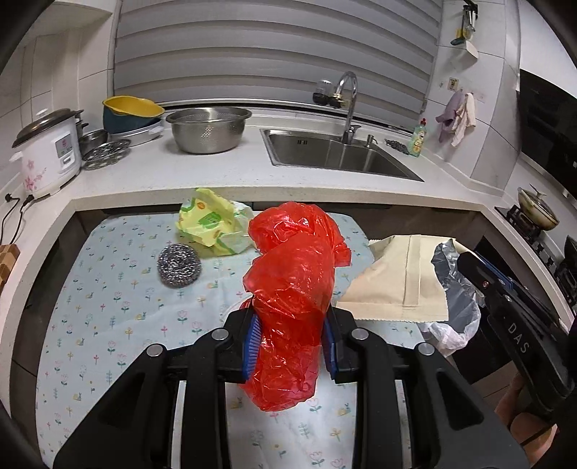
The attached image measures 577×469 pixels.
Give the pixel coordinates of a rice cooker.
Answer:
(47,152)

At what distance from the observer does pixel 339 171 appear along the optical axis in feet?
2.01

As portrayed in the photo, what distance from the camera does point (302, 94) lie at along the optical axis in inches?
35.04

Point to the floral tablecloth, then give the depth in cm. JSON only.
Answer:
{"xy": [108, 307], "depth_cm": 26.8}

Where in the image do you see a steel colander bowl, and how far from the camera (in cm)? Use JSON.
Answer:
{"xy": [208, 128], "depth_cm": 53.3}

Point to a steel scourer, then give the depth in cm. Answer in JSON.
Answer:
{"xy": [179, 265], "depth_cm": 32.7}

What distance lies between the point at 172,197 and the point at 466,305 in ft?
2.43

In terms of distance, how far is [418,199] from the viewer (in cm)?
61.0

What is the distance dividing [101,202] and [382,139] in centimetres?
125.2

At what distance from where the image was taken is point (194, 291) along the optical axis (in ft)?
1.08

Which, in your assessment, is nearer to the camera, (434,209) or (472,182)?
(434,209)

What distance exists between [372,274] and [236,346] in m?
0.15

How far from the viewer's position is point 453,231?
819mm

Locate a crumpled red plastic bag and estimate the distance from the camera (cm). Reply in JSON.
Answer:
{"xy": [292, 274], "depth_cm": 10.6}

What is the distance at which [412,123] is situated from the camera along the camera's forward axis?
3.531ft

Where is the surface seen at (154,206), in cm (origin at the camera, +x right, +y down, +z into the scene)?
(-31.6, -6.5, 44.9)

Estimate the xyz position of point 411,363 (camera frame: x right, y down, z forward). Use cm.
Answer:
(4.4, 4.7, 6.2)

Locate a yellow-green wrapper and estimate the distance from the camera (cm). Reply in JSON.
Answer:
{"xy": [213, 224], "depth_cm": 39.7}

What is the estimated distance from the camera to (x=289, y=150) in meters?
0.93

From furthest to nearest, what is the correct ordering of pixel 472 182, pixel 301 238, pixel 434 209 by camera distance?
pixel 472 182 → pixel 434 209 → pixel 301 238

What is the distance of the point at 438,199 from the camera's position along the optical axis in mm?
632

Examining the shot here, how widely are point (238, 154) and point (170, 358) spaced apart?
0.62 metres

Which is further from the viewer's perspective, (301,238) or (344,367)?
(301,238)
